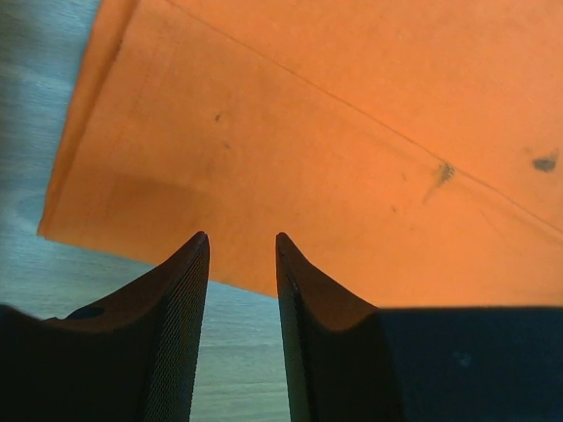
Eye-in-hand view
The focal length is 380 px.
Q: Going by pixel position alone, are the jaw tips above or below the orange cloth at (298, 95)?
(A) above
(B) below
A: (B) below
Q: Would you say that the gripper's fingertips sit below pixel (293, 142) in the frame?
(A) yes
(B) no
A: (A) yes
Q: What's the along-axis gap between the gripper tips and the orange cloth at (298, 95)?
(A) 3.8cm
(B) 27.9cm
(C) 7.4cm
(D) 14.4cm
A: (C) 7.4cm
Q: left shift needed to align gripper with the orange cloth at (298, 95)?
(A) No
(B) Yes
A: (A) No
